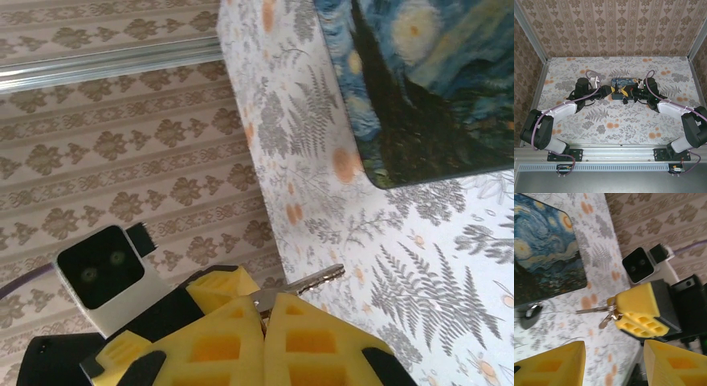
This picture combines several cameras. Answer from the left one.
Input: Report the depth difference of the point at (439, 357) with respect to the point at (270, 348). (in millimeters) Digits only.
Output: 208
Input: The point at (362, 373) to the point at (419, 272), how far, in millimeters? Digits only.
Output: 246
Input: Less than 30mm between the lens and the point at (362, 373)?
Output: No.
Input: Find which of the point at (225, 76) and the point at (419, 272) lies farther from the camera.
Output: point at (225, 76)
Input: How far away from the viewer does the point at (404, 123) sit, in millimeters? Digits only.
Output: 138
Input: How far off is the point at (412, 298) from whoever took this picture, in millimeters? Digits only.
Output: 286
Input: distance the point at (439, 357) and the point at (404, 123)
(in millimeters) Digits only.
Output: 238
